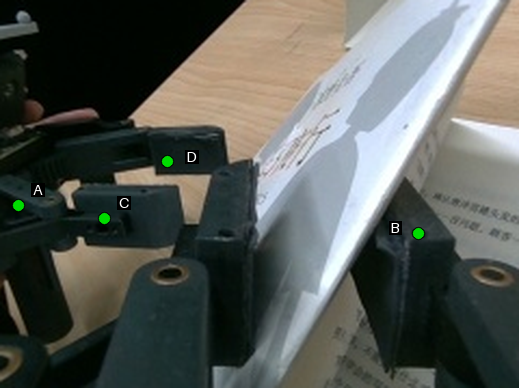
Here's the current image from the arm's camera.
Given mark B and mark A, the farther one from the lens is mark A.
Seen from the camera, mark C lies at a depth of 17 centimeters.
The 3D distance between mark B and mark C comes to 13 centimeters.
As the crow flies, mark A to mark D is 7 centimeters.
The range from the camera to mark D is 24 centimeters.
